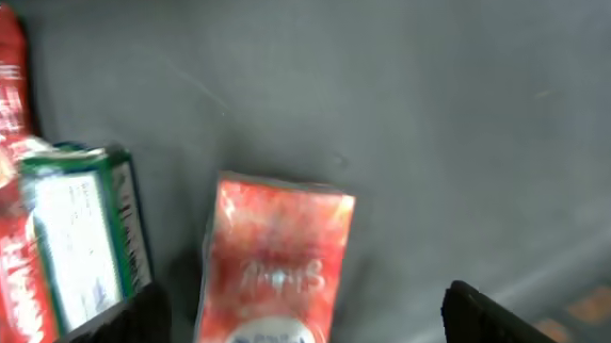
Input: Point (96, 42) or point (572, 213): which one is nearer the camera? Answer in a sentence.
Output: Of point (572, 213) and point (96, 42), the one nearer the lens is point (96, 42).
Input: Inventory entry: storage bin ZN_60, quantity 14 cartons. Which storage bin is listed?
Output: ZN_60
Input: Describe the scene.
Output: A blurry view looks down on a dark surface with a reddish packet near the bottom centre. A green and white box and a shiny red package sit at the left edge. Dark gripper tips show along the bottom of the view.
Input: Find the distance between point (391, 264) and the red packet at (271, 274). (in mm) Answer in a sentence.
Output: The red packet at (271, 274) lies at a distance from point (391, 264) of about 80 mm.
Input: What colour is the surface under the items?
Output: Dark grey.
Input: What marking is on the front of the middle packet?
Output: It has blurry pale lettering with a whitish rounded shape below it.
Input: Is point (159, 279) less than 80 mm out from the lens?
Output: no
